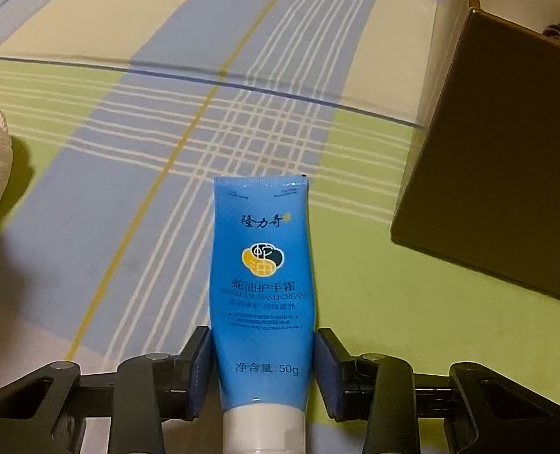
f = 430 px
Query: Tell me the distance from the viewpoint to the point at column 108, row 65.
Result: about 27 cm
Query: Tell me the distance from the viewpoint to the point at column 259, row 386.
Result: about 13 cm
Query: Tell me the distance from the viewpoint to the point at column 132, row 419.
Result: about 7 cm
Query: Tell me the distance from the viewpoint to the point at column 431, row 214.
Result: about 17 cm
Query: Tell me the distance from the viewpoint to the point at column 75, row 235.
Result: about 20 cm
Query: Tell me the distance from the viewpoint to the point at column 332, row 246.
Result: about 20 cm
